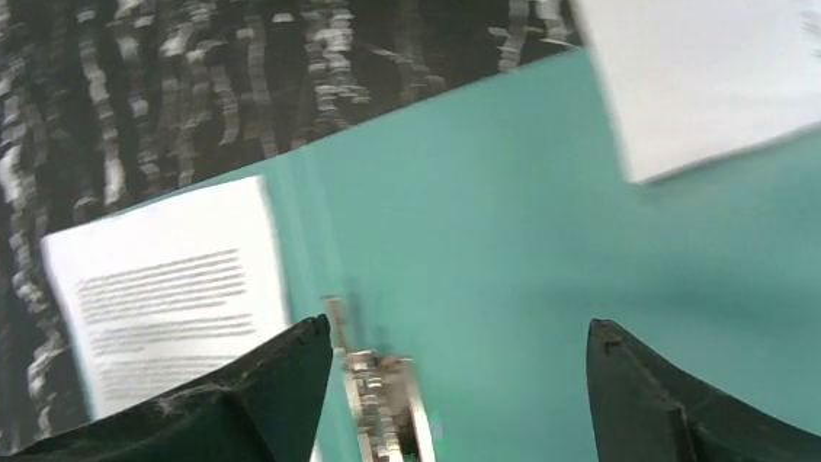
To be in line with the sheet @ [773, 12], the fingertips should slide 100 mm right.
To be in line with the metal clip lever, the fingertips should slide 40 mm left.
